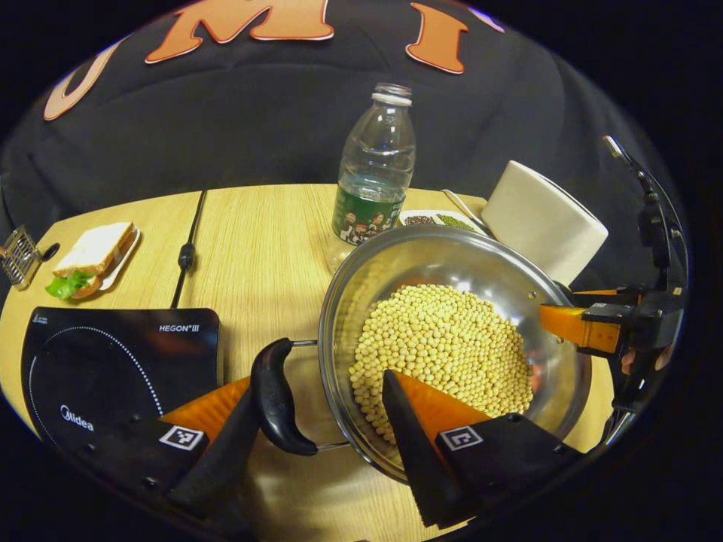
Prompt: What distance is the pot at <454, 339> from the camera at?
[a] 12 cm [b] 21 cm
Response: [b] 21 cm

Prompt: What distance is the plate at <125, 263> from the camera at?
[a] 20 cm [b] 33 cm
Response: [a] 20 cm

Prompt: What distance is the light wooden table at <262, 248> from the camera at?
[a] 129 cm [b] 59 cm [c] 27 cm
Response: [c] 27 cm

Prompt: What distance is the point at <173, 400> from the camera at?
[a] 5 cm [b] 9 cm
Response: [b] 9 cm

